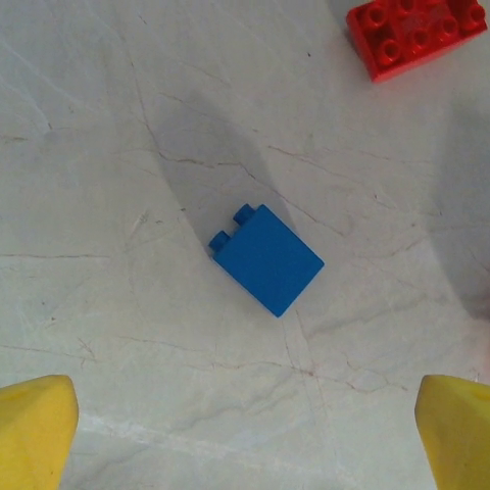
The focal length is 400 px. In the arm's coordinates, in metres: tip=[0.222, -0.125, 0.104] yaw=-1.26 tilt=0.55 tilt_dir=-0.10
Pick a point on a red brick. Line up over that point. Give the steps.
Red brick: pixel (415, 36)
Spot straight below the gripper: (198, 334)
Error right in the picture ≈ 0.095 m
Error up in the picture ≈ 0.132 m
Picture right, in the arm's axes = (cos(yaw), sin(yaw)) = (cos(-1.26), sin(-1.26)) = (0.306, -0.952)
Picture up, in the arm's axes = (-sin(yaw), cos(yaw)) = (0.952, 0.306)
Move = error right * picture right + error up * picture up = 0.095 * (0.306, -0.952) + 0.132 * (0.952, 0.306) = (0.155, -0.050) m
New position = tip + move = (0.222, -0.125) + (0.155, -0.050) = (0.377, -0.175) m
Distance to move = sqrt(0.155^2 + (-0.050)^2) = 0.163 m
Already lined up (within 0.02 m)? 0.163 >= 0.02, so no
